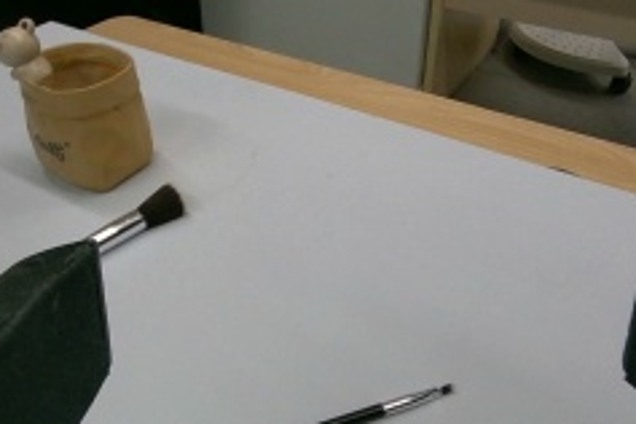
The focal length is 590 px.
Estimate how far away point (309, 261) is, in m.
0.342
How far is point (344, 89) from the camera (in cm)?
54.5
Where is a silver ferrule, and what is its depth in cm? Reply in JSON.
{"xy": [127, 226], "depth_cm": 35.4}
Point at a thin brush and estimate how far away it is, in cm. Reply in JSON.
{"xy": [162, 207], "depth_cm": 36.3}
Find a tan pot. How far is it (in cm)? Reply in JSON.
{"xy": [87, 116], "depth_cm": 36.1}
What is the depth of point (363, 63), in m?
1.644
